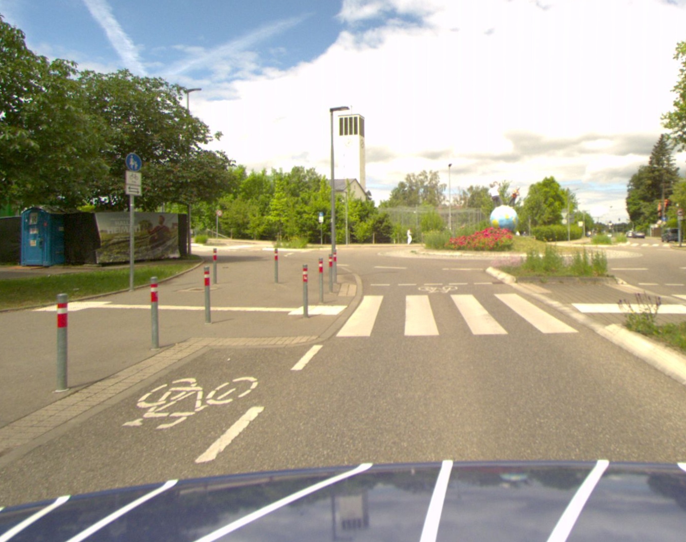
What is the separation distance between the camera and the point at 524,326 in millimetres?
7326

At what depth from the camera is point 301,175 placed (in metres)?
61.8

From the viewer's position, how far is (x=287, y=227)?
183 ft

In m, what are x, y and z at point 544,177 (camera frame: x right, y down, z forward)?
(27.81, -12.64, 57.71)

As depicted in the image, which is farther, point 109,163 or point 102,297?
point 109,163

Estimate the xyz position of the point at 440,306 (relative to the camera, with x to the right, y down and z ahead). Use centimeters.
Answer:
(216, 75, 967)

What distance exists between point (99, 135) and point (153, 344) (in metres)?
8.88

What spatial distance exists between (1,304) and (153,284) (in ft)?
9.97

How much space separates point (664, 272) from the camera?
14.7 meters

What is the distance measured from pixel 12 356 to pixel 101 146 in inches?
289

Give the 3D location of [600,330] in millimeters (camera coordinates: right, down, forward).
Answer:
(4034, 957, 6546)

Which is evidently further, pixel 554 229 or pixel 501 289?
pixel 554 229

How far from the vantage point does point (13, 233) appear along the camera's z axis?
20.7 m

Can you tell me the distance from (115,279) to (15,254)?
787 cm

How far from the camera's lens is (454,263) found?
66.4 feet

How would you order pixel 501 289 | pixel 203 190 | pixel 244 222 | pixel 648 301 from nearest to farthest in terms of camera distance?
pixel 648 301 < pixel 501 289 < pixel 203 190 < pixel 244 222

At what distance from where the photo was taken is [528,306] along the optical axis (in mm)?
9039

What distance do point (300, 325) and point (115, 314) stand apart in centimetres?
392

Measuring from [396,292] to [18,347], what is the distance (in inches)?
283

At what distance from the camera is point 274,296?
11737mm

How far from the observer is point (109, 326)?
9.13 metres

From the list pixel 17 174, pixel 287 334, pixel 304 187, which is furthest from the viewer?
pixel 304 187

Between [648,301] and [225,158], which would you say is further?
[225,158]
